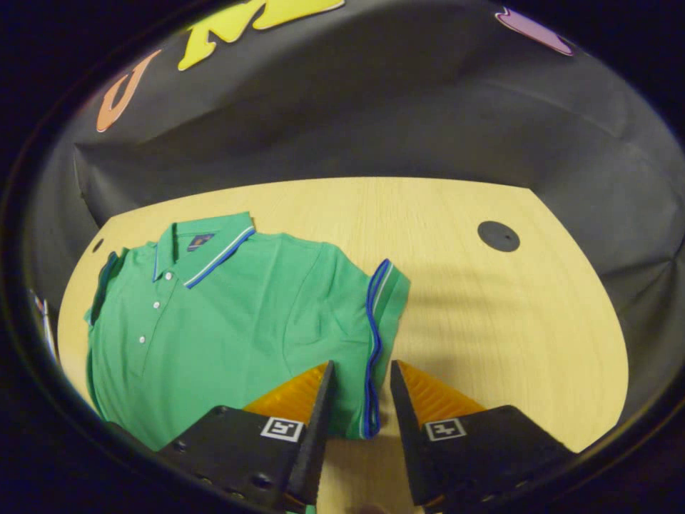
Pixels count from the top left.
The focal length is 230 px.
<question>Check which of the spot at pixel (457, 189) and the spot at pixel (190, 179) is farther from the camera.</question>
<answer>the spot at pixel (190, 179)</answer>
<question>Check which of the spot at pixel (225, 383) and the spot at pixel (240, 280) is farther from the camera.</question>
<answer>the spot at pixel (240, 280)</answer>
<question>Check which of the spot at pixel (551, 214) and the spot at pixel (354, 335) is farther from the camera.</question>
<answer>the spot at pixel (551, 214)</answer>
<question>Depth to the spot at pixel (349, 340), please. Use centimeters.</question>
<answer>15.2 cm</answer>
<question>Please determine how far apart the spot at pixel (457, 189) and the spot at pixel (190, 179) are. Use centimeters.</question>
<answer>52.8 cm</answer>
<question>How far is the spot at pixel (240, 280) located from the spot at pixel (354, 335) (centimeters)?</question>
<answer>11.9 cm</answer>
